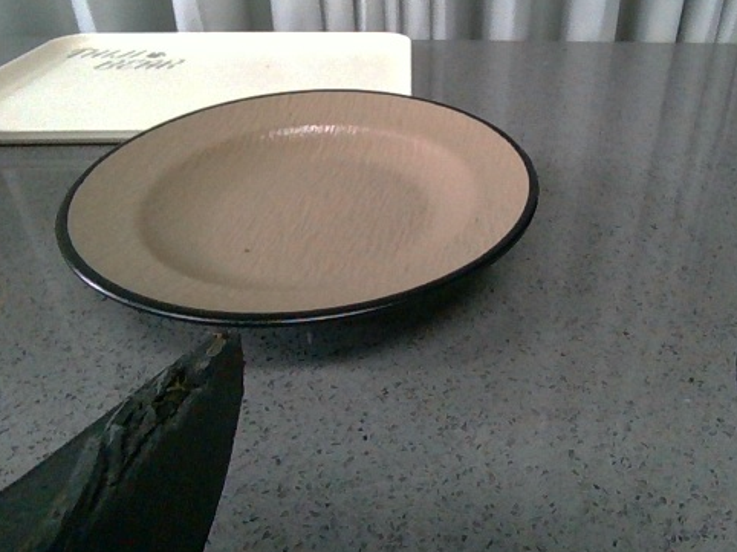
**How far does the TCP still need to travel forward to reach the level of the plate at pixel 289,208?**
Something like 0.212 meters.

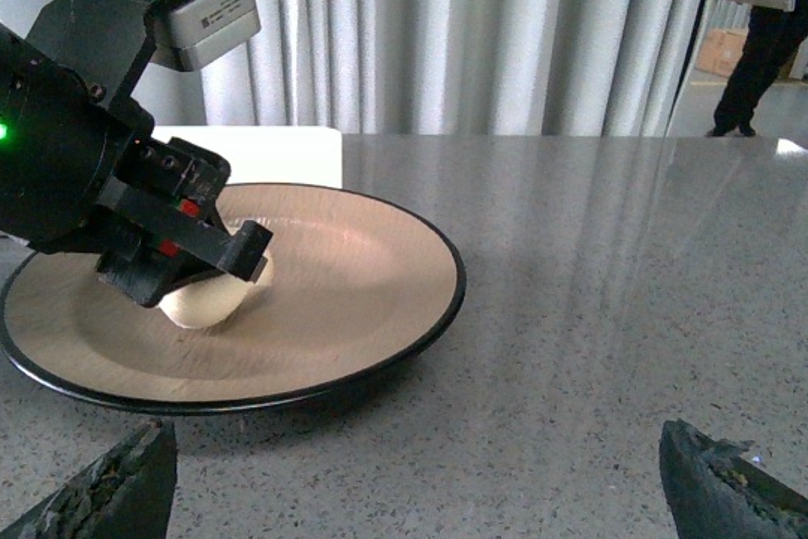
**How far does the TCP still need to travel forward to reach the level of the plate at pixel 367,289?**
Something like 0.212 meters.

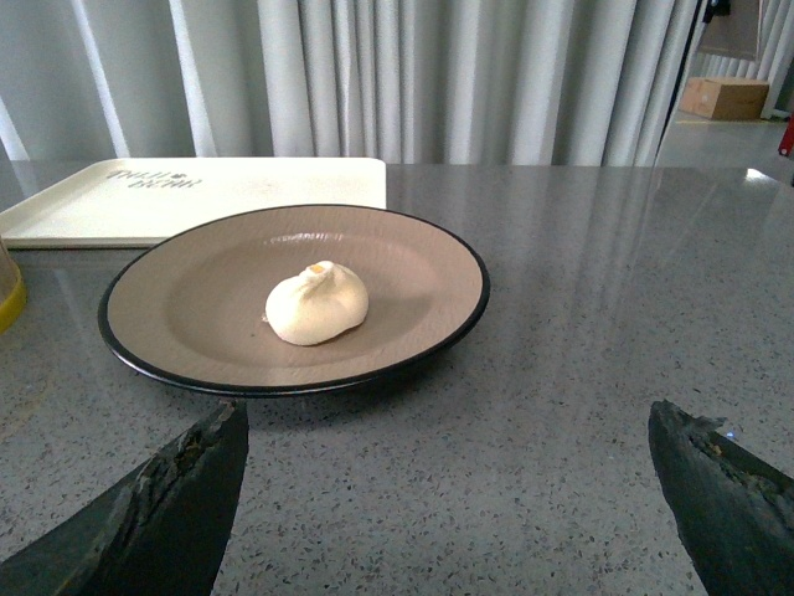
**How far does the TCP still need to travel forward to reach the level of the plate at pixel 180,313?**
Something like 0.179 meters.

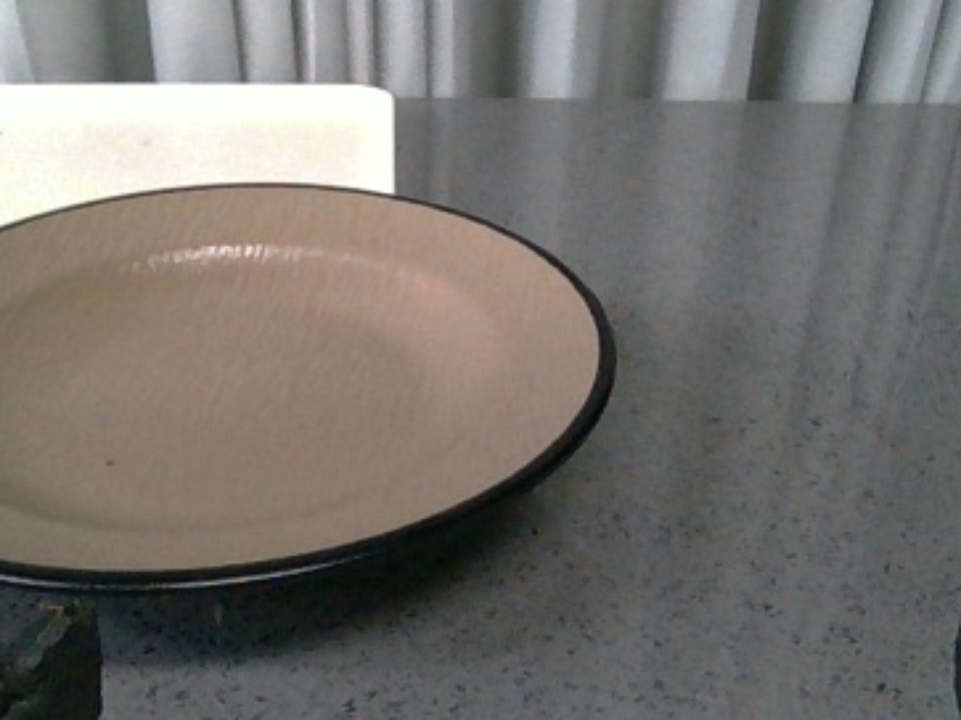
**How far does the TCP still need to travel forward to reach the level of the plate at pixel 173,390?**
Something like 0.212 meters.

